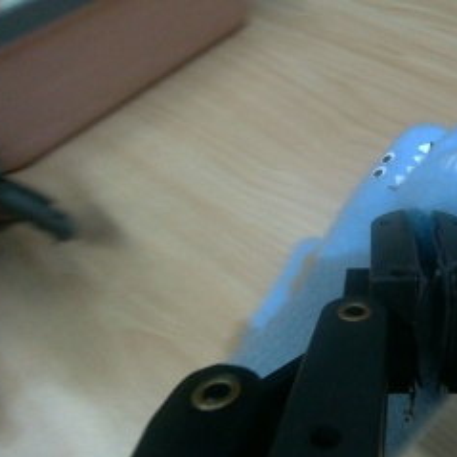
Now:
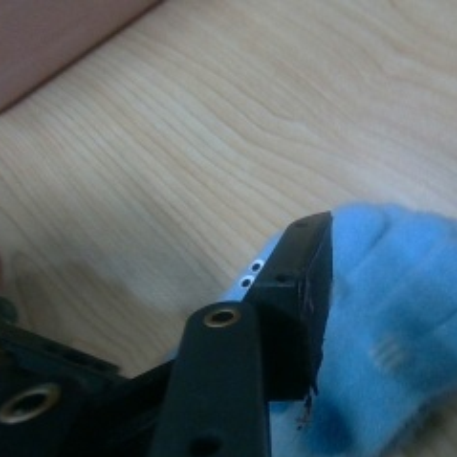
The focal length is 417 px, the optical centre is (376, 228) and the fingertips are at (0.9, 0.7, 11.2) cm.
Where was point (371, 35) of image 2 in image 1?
[333, 111]
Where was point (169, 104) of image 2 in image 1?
[180, 158]
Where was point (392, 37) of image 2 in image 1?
[349, 113]
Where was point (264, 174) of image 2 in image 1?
[269, 210]
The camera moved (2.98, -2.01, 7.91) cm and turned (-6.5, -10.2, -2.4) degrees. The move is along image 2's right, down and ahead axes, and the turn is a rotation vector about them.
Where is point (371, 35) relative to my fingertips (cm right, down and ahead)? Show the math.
In image 1: (333, 111)
Lens distortion: small
Without the rotation = (333, 111) rotated by (6.5, 10.2, 2.4) degrees = (413, 58)
Parallax in x = 413 − 371 = 42 px
Pixels from centre = 413 − 376 = 37 px
Depth = (focal length × move right − pixels from centre × move ahead) ÷ parallax = (417 × 2.98 − 37 × 7.91) ÷ 42 = (1242.66 − 292.67) ÷ 42 = 949.99 ÷ 42 = 22.6 cm
Right of the camera = (x − centre x) × depth ÷ focal length = (371 − 376) × 22.6 ÷ 417 = -0.3 cm
Down from the camera = (y − centre y) × depth ÷ focal length = (35 − 228) × 22.6 ÷ 417 = -10.5 cm
From the fingertips = (right, down, depth) − fingertips = (-0.3, -10.5, 22.6) − (0.9, 0.7, 11.2) = (-1.2, -11.2, 11.4) cm
If I closed now, would that point be between the fingertips? no
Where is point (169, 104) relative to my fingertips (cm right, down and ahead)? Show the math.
In image 1: (180, 158)
Lens distortion: small
Without the rotation = (180, 158) rotated by (6.5, 10.2, 2.4) degrees = (265, 108)
Parallax in x = 265 − 169 = 96 px
Pixels from centre = 265 − 376 = -111 px
Depth = (focal length × move right − pixels from centre × move ahead) ÷ parallax = (417 × 2.98 − (-111) × 7.91) ÷ 96 = (1242.66 − (-878.01)) ÷ 96 = 2120.67 ÷ 96 = 22.1 cm
Right of the camera = (x − centre x) × depth ÷ focal length = (169 − 376) × 22.1 ÷ 417 = -11.0 cm
Down from the camera = (y − centre y) × depth ÷ focal length = (104 − 228) × 22.1 ÷ 417 = -6.6 cm
From the fingertips = (right, down, depth) − fingertips = (-11.0, -6.6, 22.1) − (0.9, 0.7, 11.2) = (-11.9, -7.3, 10.9) cm
If I closed now, would that point be between the fingertips? no
